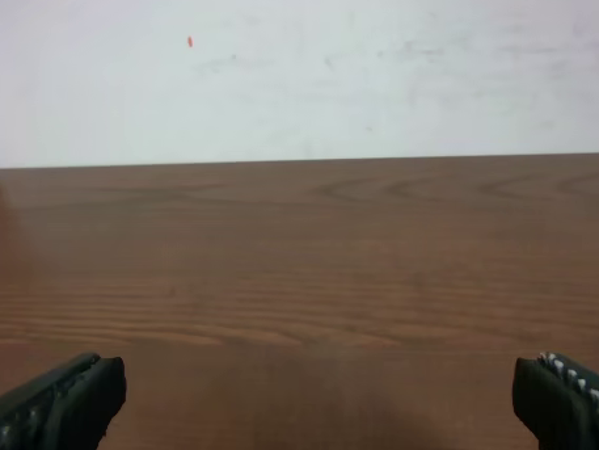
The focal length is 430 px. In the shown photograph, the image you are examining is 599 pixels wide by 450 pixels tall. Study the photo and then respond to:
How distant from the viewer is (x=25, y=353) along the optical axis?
334 millimetres

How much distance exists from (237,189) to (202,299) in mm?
211

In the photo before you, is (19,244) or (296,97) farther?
(296,97)

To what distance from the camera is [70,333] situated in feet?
1.143

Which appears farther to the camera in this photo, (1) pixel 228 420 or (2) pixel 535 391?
(1) pixel 228 420

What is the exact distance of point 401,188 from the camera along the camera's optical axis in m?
0.518

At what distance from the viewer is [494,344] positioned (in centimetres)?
30.0

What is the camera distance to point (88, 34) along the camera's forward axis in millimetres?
558

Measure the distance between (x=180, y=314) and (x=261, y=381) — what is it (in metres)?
0.104

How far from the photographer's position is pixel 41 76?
0.592 m

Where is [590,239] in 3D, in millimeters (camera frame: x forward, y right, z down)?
(399, 286, 14)

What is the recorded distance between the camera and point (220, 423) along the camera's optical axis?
268 mm

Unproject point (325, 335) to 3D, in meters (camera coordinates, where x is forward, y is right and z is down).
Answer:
(0.324, 0.020, 0.084)

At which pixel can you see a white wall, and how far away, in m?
(358,70), 0.548 m

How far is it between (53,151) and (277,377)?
0.541m

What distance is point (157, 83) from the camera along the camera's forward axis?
58.2 cm

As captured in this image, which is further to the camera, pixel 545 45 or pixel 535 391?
pixel 545 45

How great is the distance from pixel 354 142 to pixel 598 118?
33.0 cm
